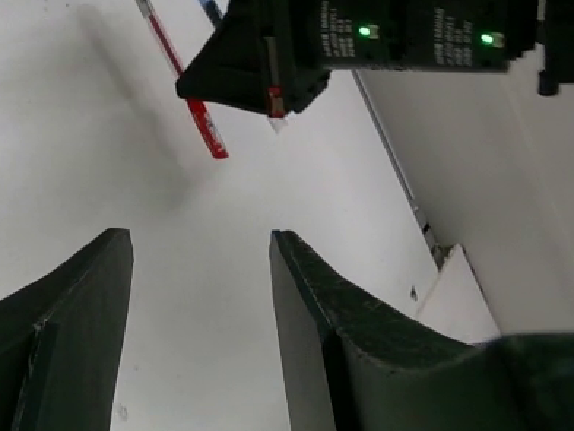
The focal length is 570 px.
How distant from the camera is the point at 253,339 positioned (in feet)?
1.41

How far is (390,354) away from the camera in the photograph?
0.231 ft

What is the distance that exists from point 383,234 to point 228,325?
0.893 feet

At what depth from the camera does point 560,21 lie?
0.25 m

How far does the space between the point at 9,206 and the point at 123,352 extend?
10.9cm

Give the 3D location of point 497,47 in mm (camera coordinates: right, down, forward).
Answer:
(96, -78, 271)

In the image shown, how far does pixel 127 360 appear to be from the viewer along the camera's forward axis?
13.32 inches

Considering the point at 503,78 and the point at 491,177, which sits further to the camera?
the point at 491,177

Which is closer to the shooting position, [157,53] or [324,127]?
[157,53]

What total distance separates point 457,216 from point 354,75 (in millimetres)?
241

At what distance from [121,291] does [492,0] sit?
213mm

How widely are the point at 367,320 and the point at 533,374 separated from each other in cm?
5.2

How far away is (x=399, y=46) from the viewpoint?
0.951ft

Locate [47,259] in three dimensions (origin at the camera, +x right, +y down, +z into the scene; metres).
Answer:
(-0.134, 0.025, 0.310)

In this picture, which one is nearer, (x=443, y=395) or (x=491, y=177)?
(x=443, y=395)

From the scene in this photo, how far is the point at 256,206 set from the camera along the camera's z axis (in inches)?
18.57

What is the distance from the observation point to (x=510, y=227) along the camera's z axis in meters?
0.75

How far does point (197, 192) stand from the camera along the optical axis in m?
0.42

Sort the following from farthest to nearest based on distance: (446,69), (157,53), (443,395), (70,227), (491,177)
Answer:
(491,177) → (157,53) → (70,227) → (446,69) → (443,395)

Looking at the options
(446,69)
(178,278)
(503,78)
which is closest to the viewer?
(446,69)

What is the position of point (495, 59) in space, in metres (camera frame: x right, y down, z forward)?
(0.097, -0.074, 0.275)

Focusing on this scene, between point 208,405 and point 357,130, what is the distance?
14.58 inches

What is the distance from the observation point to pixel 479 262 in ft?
2.60
